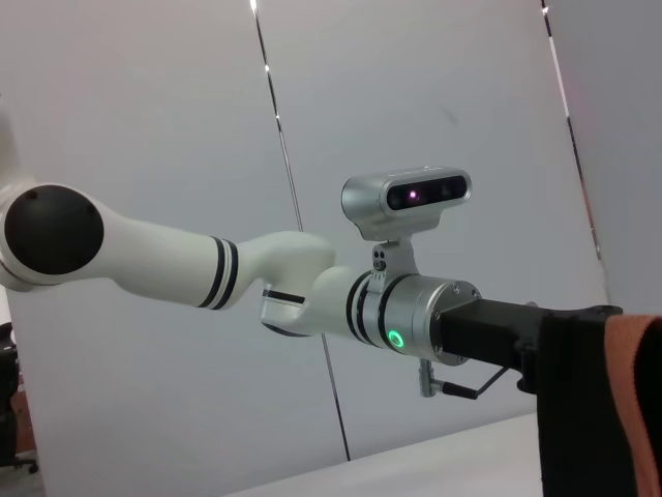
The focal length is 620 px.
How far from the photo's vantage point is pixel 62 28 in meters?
0.816

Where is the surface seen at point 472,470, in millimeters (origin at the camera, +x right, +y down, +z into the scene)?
(149, 244, 699)

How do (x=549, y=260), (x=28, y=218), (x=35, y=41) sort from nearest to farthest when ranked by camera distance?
(x=28, y=218) → (x=35, y=41) → (x=549, y=260)

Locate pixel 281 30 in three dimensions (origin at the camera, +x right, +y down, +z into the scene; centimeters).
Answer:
(-7.7, -30.1, 86.5)

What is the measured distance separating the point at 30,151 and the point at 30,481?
3.493m

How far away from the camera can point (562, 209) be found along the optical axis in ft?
2.997

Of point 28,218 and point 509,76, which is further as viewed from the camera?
point 509,76

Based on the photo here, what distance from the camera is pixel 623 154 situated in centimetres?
82.6

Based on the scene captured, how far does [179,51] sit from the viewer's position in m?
0.840

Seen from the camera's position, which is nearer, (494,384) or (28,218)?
(28,218)

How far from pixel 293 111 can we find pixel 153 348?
36.8 cm

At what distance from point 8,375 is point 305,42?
392.1 centimetres

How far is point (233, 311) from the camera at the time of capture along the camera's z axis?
839mm

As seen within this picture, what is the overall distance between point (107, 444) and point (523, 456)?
512mm

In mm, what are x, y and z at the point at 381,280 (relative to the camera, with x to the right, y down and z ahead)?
(33, 23, 481)

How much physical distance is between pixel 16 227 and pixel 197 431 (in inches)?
18.77

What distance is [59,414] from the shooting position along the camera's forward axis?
0.800 m

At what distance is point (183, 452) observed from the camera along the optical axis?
81.8cm

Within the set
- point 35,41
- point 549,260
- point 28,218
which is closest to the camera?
point 28,218

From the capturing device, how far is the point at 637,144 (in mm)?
795

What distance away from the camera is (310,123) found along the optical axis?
86.4 cm

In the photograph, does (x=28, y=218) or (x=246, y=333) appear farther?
(x=246, y=333)

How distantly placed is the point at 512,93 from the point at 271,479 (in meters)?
0.632
